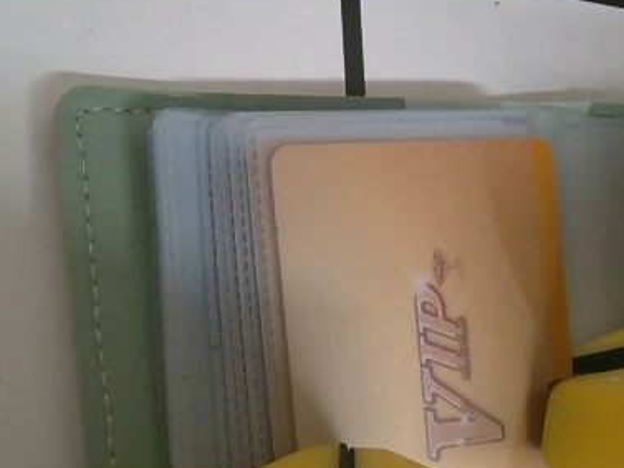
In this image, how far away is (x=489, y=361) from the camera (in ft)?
0.355

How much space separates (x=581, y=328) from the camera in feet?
0.413

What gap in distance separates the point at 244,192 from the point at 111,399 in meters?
0.036

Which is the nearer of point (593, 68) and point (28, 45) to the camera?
point (28, 45)

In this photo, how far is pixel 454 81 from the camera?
4.95 inches

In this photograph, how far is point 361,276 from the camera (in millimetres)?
101

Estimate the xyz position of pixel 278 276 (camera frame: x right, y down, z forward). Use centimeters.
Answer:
(-0.5, 0.6, 9.8)

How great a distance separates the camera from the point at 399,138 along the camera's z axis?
10.4 cm

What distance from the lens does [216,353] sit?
0.097m

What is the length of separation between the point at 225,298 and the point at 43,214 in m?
0.028

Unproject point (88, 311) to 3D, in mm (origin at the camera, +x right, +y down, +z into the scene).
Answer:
(-32, 11, 95)

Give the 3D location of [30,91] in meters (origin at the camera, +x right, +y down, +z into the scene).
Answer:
(-0.040, -0.020, 0.095)

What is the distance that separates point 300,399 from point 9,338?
0.137 feet

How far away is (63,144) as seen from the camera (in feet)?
0.314

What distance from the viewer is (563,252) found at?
12.3 cm

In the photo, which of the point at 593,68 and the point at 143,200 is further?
the point at 593,68

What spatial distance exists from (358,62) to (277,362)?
0.182 feet

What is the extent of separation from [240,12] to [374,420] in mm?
69

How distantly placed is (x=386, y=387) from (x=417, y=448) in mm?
11

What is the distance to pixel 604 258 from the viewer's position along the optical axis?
0.423 feet
